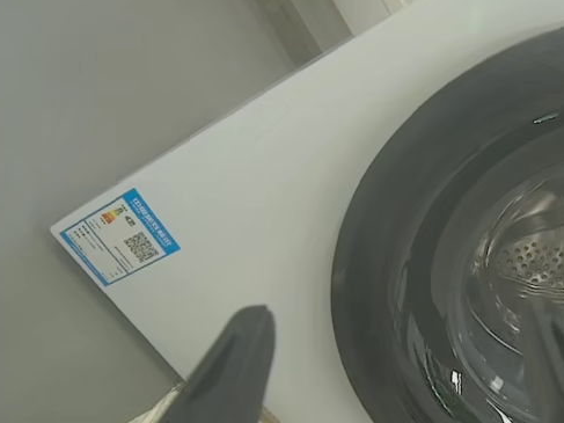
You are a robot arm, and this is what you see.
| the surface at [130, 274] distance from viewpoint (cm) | 56.6 |
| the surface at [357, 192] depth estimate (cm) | 43.8 |
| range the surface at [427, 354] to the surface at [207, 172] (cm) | 24.4 |
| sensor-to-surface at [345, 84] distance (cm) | 43.0 |
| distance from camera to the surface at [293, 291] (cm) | 52.5 |
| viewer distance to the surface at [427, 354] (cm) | 49.0 |
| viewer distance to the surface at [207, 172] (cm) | 49.5 |
